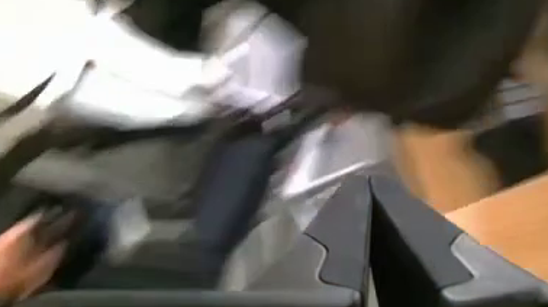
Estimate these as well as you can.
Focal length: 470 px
Q1. Tell which is farther away: pixel x=271, y=131 or pixel x=386, y=187.
A1. pixel x=271, y=131

Q2. How far does the camera sit from pixel x=431, y=167, in cm? A rough figure will do.
A2. roughly 65cm

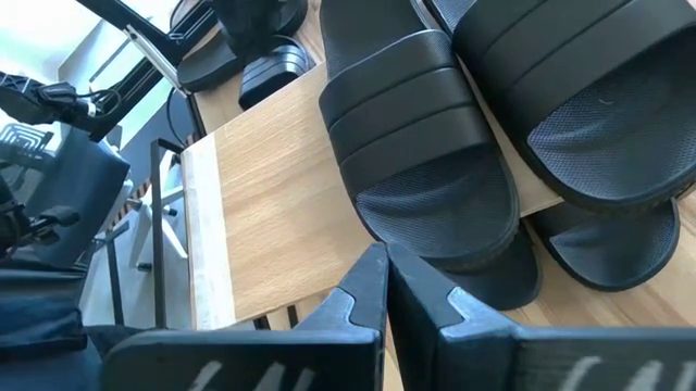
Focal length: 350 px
Q3. Tell which is farther away: pixel x=331, y=212 or pixel x=309, y=326.
A3. pixel x=331, y=212

Q4. How far does the camera sit from pixel x=452, y=60, in cm? A rough figure will do.
A4. roughly 20cm

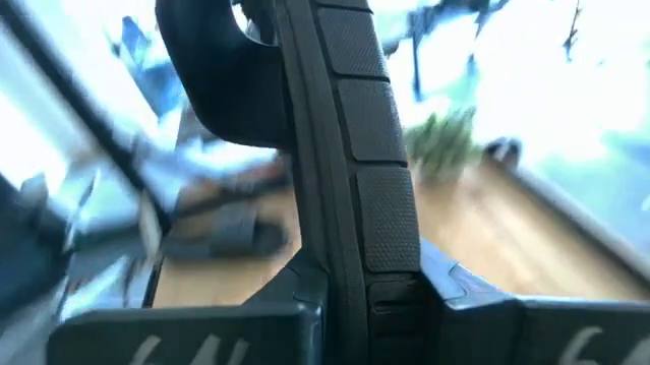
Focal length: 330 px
Q5. Tell which is farther away: pixel x=634, y=339 or pixel x=580, y=252.
A5. pixel x=580, y=252

Q6. How far does the camera sit from pixel x=39, y=264, in cm? A rough figure will do.
A6. roughly 128cm

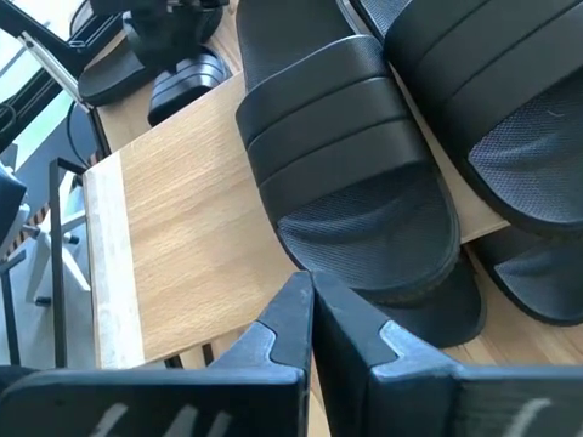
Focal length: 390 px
Q7. Tell which is farther away: pixel x=558, y=78 or pixel x=467, y=325.
A7. pixel x=467, y=325

Q8. How far does the camera sit from pixel x=510, y=138, in cm? A rough figure will do.
A8. roughly 20cm

